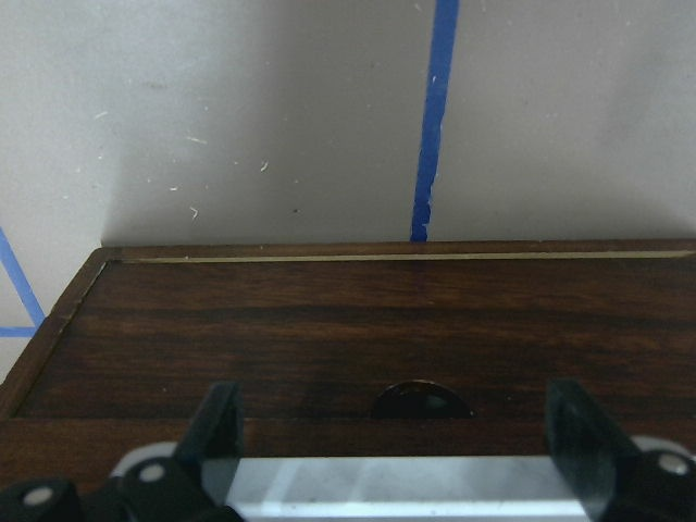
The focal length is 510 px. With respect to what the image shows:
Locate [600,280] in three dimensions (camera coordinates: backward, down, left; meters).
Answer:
(-0.264, 0.011, -0.127)

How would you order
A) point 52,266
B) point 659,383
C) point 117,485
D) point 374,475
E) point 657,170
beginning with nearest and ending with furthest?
1. point 117,485
2. point 374,475
3. point 659,383
4. point 657,170
5. point 52,266

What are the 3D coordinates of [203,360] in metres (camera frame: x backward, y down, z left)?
(-0.226, 0.045, 0.068)

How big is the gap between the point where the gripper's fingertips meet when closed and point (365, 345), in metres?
0.07

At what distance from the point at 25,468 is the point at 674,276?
30.3cm

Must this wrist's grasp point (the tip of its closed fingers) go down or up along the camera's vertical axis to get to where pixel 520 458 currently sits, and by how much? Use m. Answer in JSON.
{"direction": "down", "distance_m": 0.024}

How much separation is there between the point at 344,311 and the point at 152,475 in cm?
15.7

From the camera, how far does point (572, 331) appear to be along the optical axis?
237 mm

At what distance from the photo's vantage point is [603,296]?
254 millimetres

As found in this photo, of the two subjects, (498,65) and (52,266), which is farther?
(52,266)

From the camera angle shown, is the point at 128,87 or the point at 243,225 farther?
the point at 243,225

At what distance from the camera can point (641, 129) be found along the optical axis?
0.25 meters

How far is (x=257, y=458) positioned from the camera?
0.571ft

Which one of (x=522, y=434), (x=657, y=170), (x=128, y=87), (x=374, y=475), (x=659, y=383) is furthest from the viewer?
(x=657, y=170)

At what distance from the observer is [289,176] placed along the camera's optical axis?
0.868 feet

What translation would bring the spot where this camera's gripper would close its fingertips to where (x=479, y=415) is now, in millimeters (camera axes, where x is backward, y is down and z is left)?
(-43, 24, -37)

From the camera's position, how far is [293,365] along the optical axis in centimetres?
22.3

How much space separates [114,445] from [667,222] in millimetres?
291

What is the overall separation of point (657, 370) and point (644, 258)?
80 millimetres

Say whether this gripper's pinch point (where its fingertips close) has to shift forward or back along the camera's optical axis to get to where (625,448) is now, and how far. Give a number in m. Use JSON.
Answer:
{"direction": "back", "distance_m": 0.053}

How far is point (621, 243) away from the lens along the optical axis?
0.932 ft

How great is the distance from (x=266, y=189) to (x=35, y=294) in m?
0.17

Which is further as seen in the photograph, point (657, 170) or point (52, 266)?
point (52, 266)

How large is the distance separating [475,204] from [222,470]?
19.6 cm

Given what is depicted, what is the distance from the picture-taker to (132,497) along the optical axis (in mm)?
91

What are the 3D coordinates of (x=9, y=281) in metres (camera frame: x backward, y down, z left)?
(-0.311, 0.013, 0.214)

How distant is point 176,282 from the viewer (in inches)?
10.56
